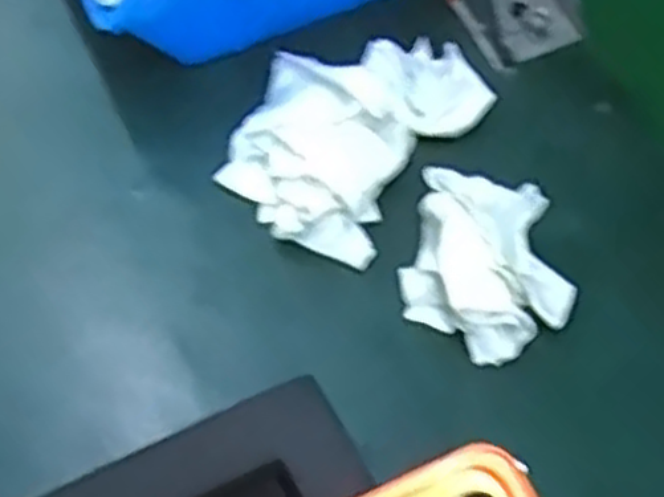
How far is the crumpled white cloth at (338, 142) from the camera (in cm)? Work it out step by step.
Edge pixels: (428, 40), (274, 238)
Physical size ≈ 8.7 cm
Size in pixels = sqrt((428 - 274)^2 + (238 - 40)^2) = 251 px
Focal length ≈ 970 px
Distance = focal length * physical size / size in pixels = 970 * 8.7 / 251 = 33.6 cm
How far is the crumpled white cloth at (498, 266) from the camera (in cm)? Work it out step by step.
Edge pixels: (481, 175), (481, 367)
Physical size ≈ 6.2 cm
Size in pixels = 367 - 175 = 192 px
Distance = focal length * physical size / size in pixels = 970 * 6.2 / 192 = 31.3 cm
